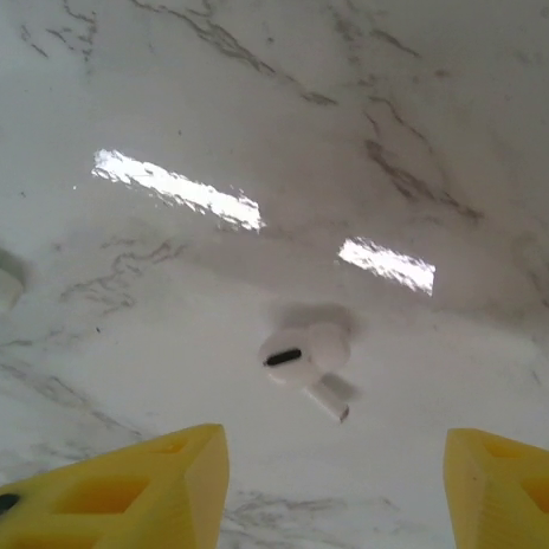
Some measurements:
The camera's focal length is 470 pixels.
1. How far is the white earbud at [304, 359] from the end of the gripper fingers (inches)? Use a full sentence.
The white earbud at [304, 359] is located 1.0 in from the end effector's fingertips.
